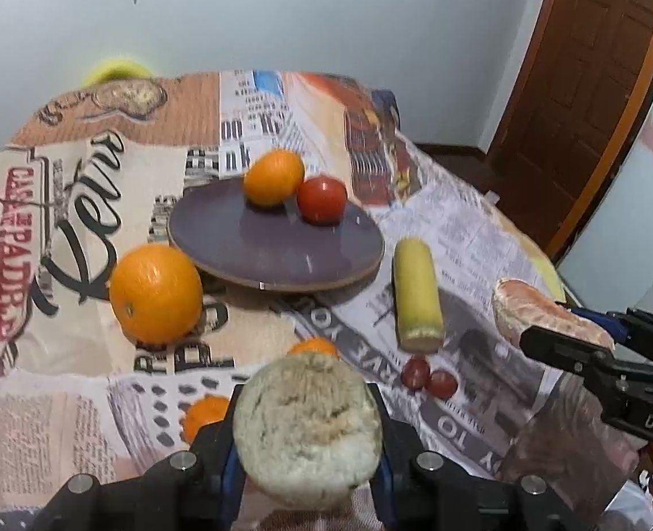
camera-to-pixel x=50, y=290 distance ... 21.3 cm.
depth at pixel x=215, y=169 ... 40.5 cm.
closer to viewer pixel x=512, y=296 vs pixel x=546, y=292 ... Pixel x=512, y=296.
